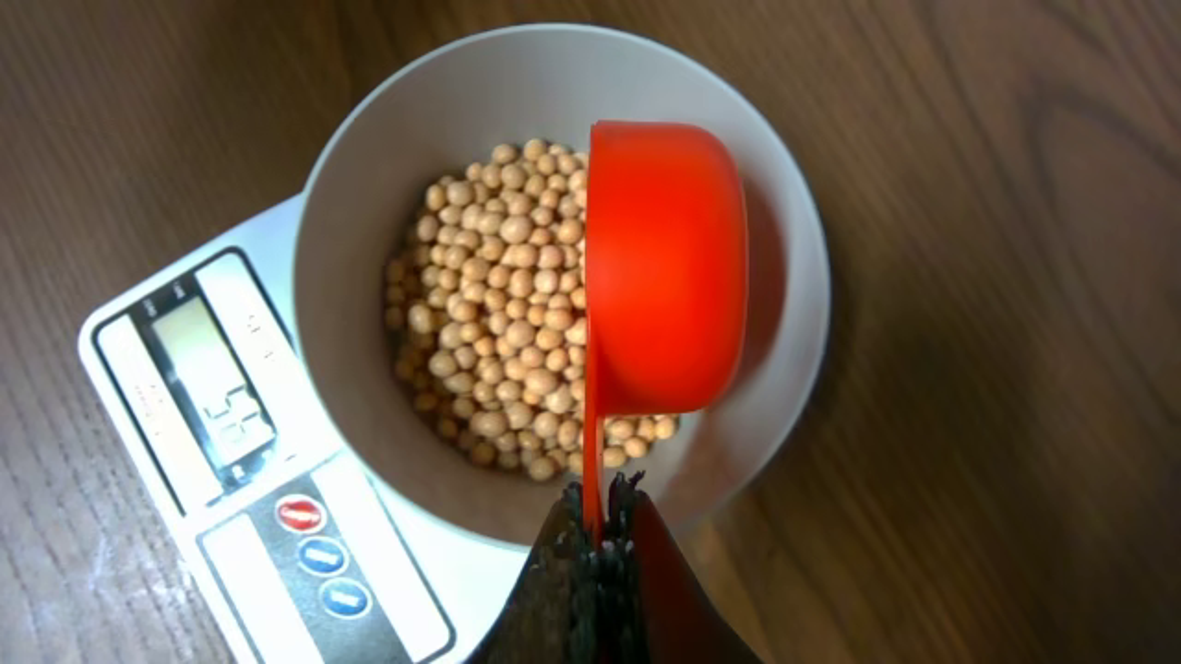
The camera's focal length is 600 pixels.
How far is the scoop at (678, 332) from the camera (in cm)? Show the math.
True size ≈ 2.9 cm
Edges: (588, 331), (743, 333)
Size in the image = √((743 - 588)² + (333 - 331)²) = 155 px
Depth = focal length × true size / size in the image = 600 × 2.9 / 155 = 11.2 cm
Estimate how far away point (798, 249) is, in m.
0.143
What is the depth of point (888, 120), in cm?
24.1
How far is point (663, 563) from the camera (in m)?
0.070
